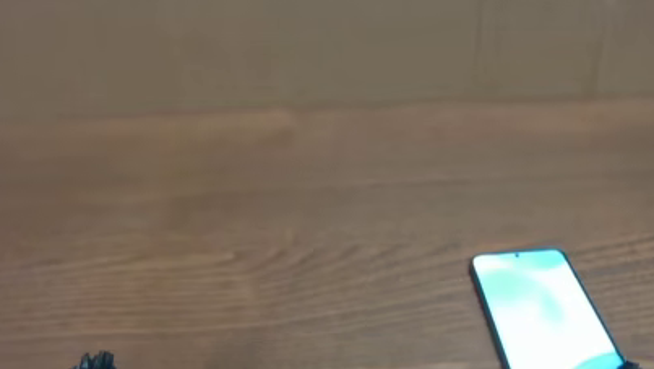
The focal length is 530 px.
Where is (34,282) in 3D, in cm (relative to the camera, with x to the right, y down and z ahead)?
(-22.8, 7.7, 42.7)

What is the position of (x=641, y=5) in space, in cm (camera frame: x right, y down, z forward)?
(34.9, -19.8, 56.4)

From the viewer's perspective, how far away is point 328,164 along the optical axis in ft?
1.764

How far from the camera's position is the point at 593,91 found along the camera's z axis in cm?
62.3

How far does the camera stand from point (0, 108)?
650 mm

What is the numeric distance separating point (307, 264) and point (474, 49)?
0.335 metres

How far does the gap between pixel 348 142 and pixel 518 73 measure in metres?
0.224

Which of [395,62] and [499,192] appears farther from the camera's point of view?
[395,62]

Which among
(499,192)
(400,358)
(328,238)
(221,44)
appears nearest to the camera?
(400,358)

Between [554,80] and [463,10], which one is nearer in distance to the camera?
[463,10]

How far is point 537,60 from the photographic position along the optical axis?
603mm

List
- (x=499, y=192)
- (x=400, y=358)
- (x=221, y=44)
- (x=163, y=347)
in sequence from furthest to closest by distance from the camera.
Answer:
(x=221, y=44)
(x=499, y=192)
(x=163, y=347)
(x=400, y=358)

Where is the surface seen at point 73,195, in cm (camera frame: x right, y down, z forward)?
(-24.2, 1.2, 52.5)

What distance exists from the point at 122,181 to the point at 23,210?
0.089 metres

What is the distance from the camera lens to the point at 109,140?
1.999ft

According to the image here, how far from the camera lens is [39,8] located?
58.1cm

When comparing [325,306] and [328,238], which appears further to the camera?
[328,238]

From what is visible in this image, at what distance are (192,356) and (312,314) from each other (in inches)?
3.36

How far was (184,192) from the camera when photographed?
0.514 m

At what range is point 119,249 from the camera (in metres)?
0.452

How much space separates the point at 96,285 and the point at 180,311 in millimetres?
79

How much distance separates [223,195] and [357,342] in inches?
8.52

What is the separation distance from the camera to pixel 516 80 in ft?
2.022
